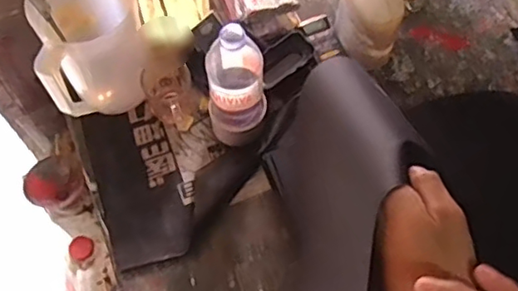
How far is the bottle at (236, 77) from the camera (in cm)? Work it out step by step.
Edges: (231, 22), (240, 146)
True size ~ 16.4 cm
Size in pixels = sqrt((240 - 231)**2 + (146 - 22)**2) = 124 px
Focal length ~ 590 px
Depth = focal length * true size / size in pixels = 590 * 16.4 / 124 = 78.0 cm
